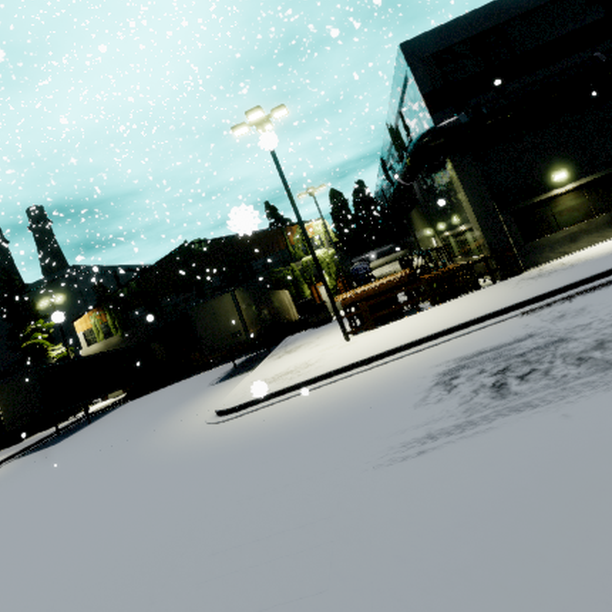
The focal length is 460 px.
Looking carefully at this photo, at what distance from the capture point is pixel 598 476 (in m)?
5.00

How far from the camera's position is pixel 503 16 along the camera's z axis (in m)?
18.0

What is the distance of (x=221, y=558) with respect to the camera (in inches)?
252

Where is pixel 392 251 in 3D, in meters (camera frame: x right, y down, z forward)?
(8.91, -5.90, 47.16)

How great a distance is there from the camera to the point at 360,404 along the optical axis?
10.6m

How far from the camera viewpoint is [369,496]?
6.46 meters

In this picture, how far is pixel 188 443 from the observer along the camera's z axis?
530 inches

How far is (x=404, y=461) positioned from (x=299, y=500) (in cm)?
166

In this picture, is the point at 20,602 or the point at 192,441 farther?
the point at 192,441

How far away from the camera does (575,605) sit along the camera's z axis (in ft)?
12.1

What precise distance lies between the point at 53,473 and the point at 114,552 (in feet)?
36.4

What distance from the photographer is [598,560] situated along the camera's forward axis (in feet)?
13.1

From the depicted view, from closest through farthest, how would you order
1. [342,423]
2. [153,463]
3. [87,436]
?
[342,423]
[153,463]
[87,436]

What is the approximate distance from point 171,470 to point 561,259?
15.6 m

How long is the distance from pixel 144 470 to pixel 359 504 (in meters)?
7.99

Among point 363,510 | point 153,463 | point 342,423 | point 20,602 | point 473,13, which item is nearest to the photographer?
point 363,510

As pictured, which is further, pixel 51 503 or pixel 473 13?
pixel 473 13

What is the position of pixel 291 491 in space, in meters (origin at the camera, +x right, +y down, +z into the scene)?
(-0.24, 2.86, 7.57)

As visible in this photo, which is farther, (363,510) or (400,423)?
(400,423)

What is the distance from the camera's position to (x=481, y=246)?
19924mm

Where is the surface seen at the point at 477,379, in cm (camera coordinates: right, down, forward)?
(334, 137, 924)

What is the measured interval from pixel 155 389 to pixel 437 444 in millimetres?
33093

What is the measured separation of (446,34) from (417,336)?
13.5 meters
